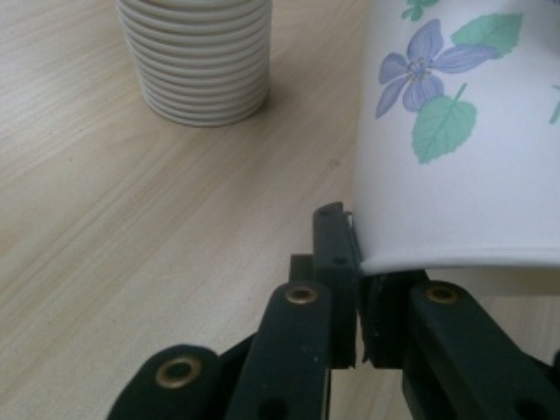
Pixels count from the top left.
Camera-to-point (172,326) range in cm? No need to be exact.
15
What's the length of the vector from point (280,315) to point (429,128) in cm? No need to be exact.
5
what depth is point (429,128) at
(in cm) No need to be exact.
8
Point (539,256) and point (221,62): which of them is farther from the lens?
point (221,62)
